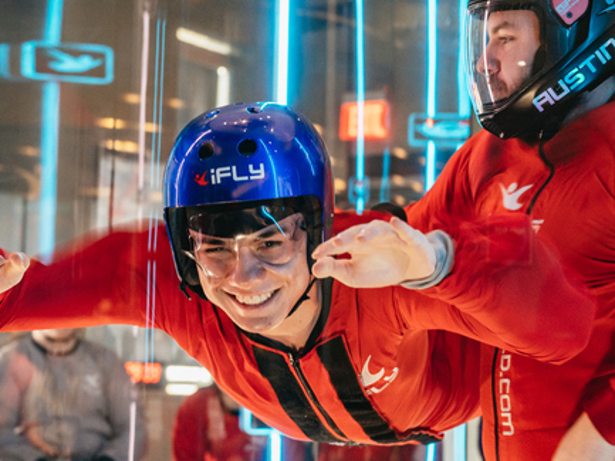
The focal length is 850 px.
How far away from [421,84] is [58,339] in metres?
1.24

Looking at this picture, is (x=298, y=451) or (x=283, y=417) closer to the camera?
(x=283, y=417)

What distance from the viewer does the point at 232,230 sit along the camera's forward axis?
52.6 inches

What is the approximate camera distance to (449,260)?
3.60 ft

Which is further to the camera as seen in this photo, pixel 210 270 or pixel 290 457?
pixel 290 457

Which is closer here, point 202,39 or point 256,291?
point 256,291

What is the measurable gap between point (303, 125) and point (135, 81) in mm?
1101

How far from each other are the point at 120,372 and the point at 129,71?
86 cm

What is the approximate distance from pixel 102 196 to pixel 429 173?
93 centimetres

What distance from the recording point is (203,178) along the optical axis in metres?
1.34

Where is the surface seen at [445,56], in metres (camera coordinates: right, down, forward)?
(0.36, -0.46, 2.28)

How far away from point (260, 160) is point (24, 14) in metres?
1.44

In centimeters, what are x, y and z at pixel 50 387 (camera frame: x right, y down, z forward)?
(-76, 47, 247)

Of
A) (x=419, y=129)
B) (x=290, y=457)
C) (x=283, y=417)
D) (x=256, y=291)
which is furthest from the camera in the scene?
(x=290, y=457)

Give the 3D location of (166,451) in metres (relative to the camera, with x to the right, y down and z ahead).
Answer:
(-0.43, 0.67, 2.54)

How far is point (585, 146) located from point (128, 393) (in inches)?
60.5

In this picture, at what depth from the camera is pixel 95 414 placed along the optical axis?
247cm

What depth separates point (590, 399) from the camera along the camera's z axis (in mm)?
1338

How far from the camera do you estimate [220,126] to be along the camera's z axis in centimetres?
137

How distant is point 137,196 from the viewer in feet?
7.59

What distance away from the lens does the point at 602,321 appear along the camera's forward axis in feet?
4.46

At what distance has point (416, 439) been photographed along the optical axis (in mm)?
1701

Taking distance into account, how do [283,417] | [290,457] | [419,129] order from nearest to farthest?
[283,417]
[419,129]
[290,457]
